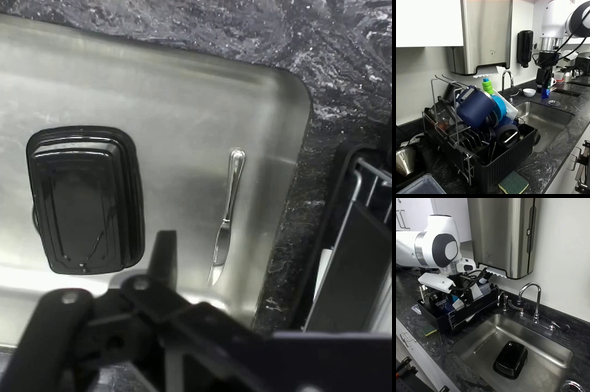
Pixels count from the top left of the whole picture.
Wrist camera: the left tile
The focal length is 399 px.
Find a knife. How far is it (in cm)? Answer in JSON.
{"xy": [226, 222], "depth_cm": 60.6}
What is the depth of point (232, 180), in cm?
58.0
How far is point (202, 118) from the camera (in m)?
0.541
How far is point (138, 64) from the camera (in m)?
0.508
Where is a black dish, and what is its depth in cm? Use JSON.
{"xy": [82, 202], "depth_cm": 55.2}
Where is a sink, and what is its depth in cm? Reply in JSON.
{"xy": [181, 103], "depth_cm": 53.0}
